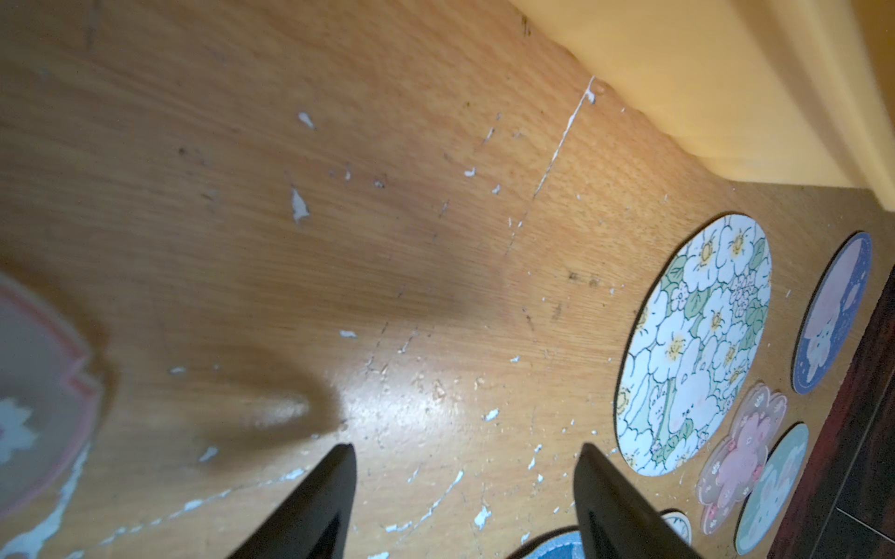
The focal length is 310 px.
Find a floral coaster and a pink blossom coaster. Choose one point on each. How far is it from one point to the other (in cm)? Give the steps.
Floral coaster: pixel (700, 323), depth ≈ 21.3 cm
Pink blossom coaster: pixel (732, 472), depth ≈ 31.4 cm
Difference across the image ≈ 19.2 cm
Depth difference = 31.4 - 21.3 = 10.1 cm
Distance = sqrt(difference across the image^2 + depth difference^2) = sqrt(19.2^2 + 10.1^2) = 21.7 cm
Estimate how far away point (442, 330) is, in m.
0.116
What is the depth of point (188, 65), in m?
0.070
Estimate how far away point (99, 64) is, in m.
0.064
